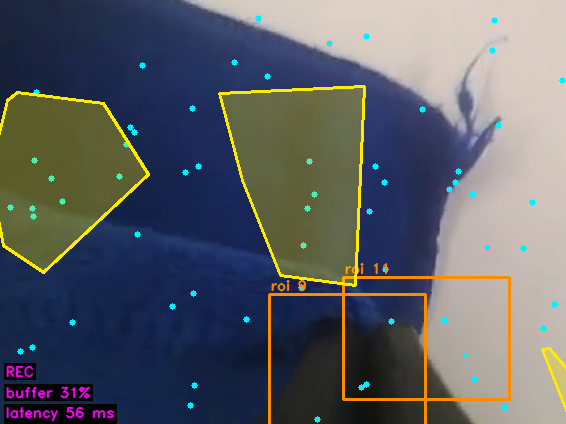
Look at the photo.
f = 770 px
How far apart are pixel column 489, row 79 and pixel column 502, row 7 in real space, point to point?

2.8 cm

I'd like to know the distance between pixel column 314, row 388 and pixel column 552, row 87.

18.4 cm

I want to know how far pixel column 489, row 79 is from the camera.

24.7 cm

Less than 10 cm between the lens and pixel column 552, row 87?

no

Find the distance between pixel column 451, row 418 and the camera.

8.8 cm

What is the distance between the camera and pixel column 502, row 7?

25.4 cm

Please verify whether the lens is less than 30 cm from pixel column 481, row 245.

yes

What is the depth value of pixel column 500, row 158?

24.0 cm

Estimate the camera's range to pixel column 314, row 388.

9.4 cm

